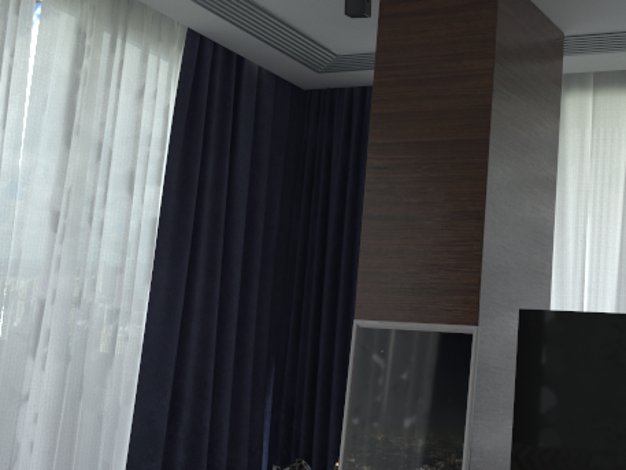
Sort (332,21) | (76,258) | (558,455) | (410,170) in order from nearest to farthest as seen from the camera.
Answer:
(558,455) → (410,170) → (76,258) → (332,21)

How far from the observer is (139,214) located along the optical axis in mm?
5381

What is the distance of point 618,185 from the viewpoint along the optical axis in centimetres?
581

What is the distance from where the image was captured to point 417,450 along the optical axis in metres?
4.40

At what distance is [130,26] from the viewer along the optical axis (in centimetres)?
536

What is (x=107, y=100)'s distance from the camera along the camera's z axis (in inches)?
201

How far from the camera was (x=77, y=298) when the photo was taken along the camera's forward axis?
16.3 feet

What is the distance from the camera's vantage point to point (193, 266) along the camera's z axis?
5.73 metres

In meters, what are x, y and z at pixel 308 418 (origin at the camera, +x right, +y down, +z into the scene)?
(-0.02, 0.94, 6.25)

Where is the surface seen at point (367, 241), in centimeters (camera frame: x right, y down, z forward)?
(21, 2, 466)

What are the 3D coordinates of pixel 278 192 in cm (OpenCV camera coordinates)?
(-18, -23, 638)

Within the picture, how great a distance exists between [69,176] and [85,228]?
0.23 meters

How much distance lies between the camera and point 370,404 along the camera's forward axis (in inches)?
178

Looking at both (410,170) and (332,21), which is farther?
(332,21)

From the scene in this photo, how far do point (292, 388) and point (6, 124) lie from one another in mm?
2359

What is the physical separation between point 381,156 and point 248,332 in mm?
1735

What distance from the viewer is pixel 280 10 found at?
17.2ft

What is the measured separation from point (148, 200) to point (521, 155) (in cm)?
171

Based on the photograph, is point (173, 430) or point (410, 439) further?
point (173, 430)

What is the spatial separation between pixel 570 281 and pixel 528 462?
163 centimetres

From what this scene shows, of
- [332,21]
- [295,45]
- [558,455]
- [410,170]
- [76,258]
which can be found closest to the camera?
[558,455]

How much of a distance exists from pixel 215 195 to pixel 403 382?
5.81 feet

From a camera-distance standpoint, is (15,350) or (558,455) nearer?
(558,455)
